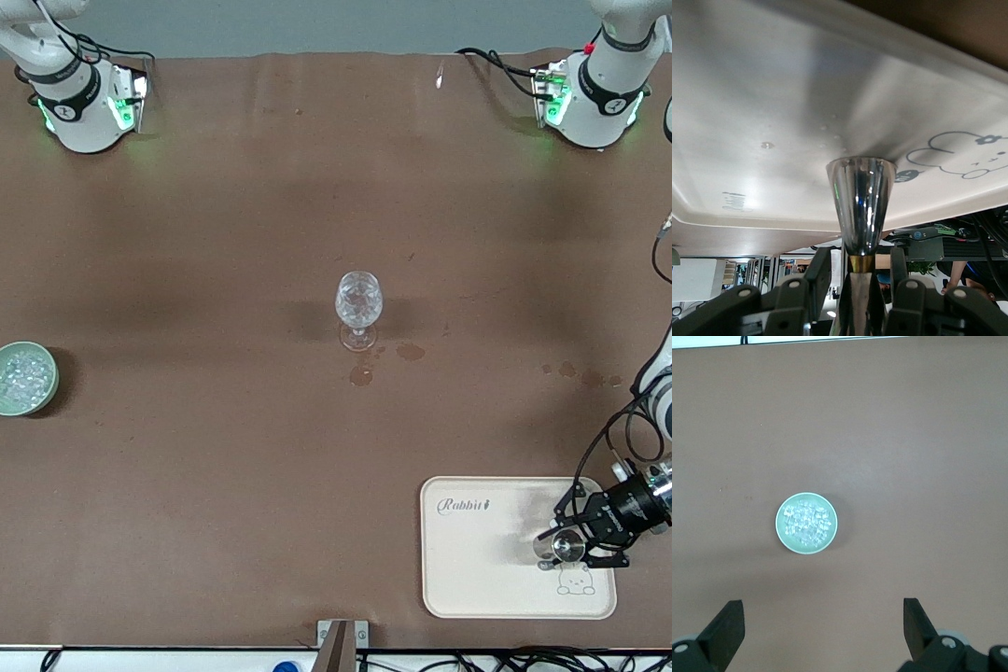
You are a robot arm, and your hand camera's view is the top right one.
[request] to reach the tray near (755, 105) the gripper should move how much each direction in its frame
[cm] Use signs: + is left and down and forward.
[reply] [3, -9, -6]
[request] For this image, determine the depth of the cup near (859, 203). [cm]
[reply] 14
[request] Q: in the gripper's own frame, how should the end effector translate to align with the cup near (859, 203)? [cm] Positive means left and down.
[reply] [0, -5]
